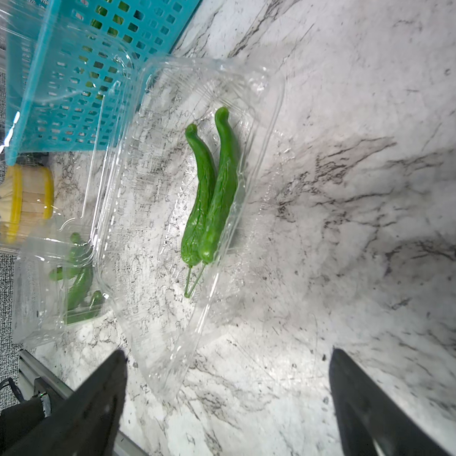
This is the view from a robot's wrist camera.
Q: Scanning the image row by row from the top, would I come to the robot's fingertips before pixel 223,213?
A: No
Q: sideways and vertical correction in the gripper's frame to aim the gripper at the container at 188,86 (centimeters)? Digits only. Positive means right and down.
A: -3.9, -8.6
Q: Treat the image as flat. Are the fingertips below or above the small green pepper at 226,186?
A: Below
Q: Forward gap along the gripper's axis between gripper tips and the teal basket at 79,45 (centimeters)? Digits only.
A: 18.3
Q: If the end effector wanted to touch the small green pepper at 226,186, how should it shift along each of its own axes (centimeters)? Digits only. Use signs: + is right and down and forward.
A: -0.2, -3.1, 10.0
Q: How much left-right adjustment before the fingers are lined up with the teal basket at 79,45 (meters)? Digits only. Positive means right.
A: -0.123
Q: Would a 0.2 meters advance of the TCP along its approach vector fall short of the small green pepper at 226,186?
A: No
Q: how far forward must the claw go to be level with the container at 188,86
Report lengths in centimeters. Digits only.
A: 20.3
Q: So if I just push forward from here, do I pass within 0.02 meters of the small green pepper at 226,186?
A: No
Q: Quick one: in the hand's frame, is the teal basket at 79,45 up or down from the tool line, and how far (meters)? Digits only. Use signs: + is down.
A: -0.115
